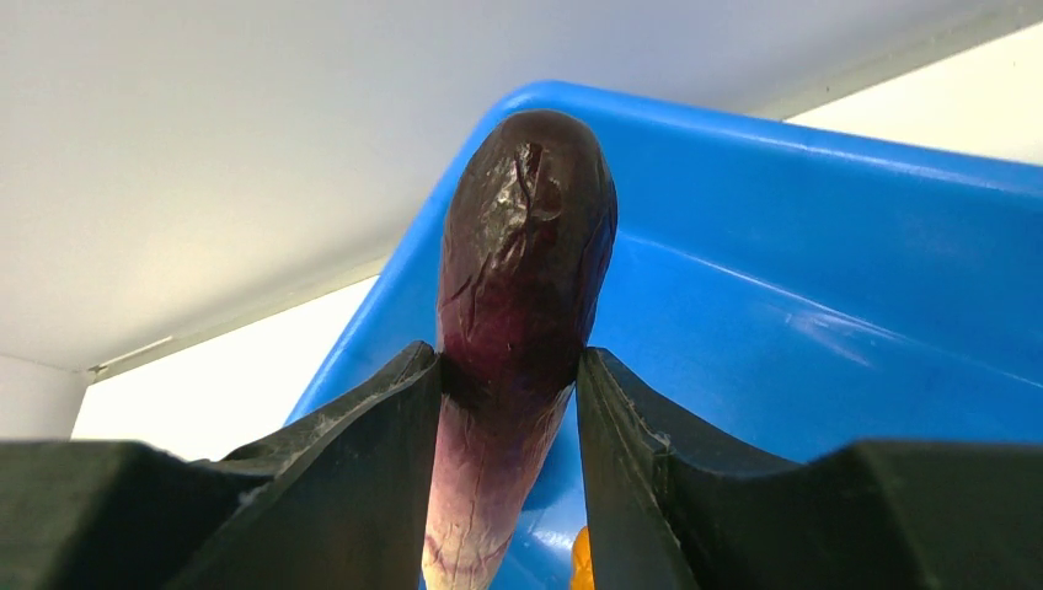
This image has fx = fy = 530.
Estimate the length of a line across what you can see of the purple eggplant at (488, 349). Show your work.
True span ~ 3.6 cm
Opposite edges: (437, 338), (576, 369)
Apparent span = sqrt((576 - 437)**2 + (369 - 338)**2) = 142 px
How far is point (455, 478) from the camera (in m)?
0.146
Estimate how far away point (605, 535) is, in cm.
11.1
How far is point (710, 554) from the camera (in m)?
0.057
